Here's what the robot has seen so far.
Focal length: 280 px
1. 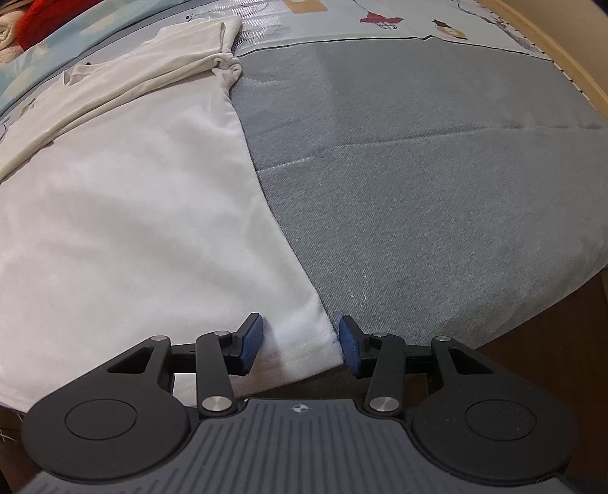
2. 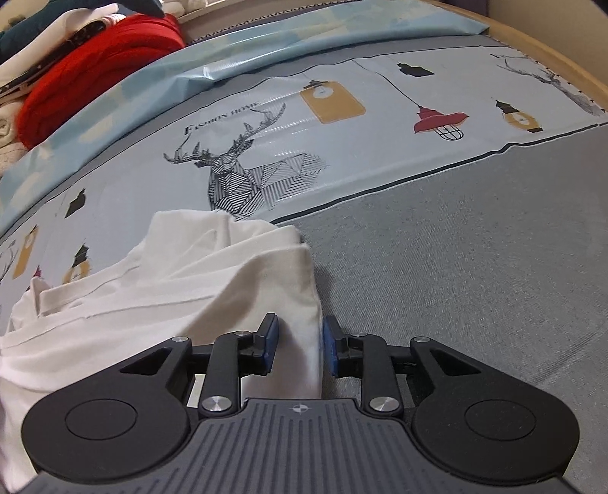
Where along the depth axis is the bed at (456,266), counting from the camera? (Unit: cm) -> The depth is 18.7 centimeters.
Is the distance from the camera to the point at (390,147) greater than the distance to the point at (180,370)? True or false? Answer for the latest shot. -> True
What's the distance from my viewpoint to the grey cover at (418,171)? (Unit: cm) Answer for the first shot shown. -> 21.2 centimeters, roughly.
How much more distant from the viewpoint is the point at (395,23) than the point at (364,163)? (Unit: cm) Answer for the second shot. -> by 24.4 centimeters
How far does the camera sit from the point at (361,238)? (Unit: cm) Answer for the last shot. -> Estimated at 21.8 centimeters.
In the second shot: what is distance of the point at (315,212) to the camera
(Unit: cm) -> Close to 24.3 centimeters.
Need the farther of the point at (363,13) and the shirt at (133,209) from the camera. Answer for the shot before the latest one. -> The point at (363,13) is the more distant one.
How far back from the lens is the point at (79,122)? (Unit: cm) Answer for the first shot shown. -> Somewhere near 26.5 centimeters.
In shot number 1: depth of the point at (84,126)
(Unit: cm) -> Around 26.2 centimeters.
